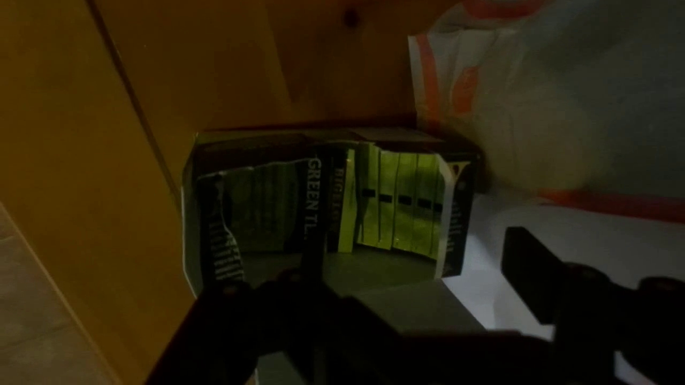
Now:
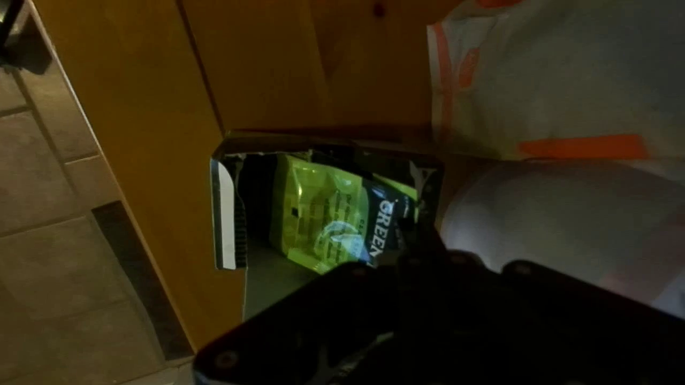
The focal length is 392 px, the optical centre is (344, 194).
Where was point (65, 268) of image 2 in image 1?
out of view
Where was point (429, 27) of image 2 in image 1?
[411, 37]
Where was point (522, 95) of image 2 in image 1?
[543, 133]
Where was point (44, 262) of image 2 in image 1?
out of view
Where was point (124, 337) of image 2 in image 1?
[71, 366]
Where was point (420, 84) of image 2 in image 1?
[401, 104]
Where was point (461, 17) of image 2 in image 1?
[451, 28]
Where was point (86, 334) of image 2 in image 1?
[26, 367]
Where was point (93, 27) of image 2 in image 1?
out of view
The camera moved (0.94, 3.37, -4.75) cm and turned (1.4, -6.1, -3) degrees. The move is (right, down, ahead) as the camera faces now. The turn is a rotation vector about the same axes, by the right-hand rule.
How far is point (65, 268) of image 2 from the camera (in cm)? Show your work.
In image 1: out of view, so can't triangulate
Depth ≈ 120.4 cm
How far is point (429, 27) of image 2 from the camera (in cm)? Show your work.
In image 1: (411, 37)
Lens distortion: small
With the camera's turn undone = (411, 37) rotated by (-1.4, 6.1, 3) degrees = (462, 49)
Parallax in x = 462 − 429 = 33 px
Pixels from centre = 462 − 344 = 118 px
Depth = (focal length × move right − pixels from centre × move ahead) ÷ parallax = (392 × 0.94 − 118 × (-4.75)) ÷ 33 = (368.48 − (-560.5)) ÷ 33 = 928.98 ÷ 33 = 28.2 cm
